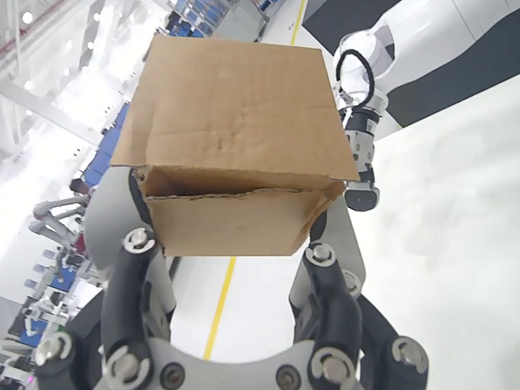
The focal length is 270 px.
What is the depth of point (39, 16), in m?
6.28
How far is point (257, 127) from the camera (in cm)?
10.2
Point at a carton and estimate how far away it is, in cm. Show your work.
Location: (233, 138)
Endpoints: (117, 146), (348, 146)
Apparent size = 348 - 117 = 231 px
True size: about 8.4 cm
Depth = focal length * true size / apparent size = 270 * 8.4 / 231 = 9.8 cm
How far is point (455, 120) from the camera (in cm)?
58.7
